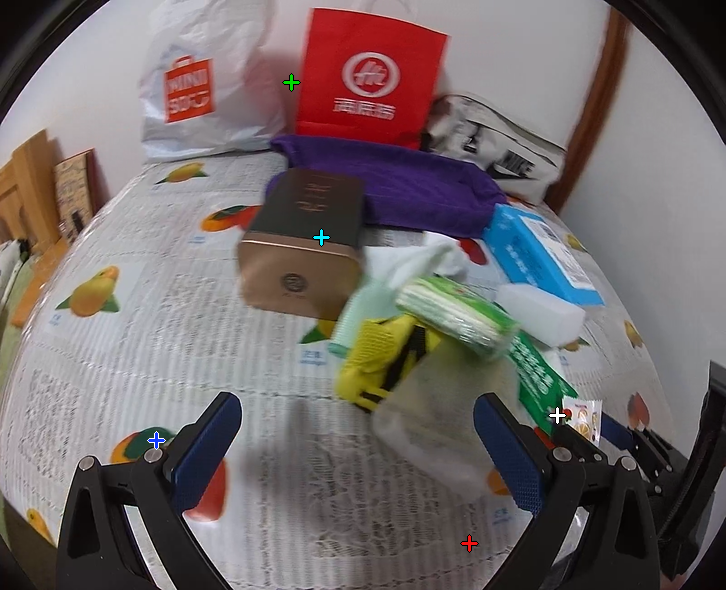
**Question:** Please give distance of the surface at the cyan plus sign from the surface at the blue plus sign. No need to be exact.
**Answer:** 6 inches.

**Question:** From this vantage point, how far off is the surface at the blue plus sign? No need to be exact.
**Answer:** 5 inches.

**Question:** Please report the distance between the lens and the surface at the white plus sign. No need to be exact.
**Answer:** 7 inches.

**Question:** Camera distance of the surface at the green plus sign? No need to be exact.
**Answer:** 14 inches.

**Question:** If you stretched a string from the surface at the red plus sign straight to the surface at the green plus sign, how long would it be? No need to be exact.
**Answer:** 25 inches.

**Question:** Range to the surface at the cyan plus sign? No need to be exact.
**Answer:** 7 inches.

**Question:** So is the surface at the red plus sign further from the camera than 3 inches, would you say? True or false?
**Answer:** True.

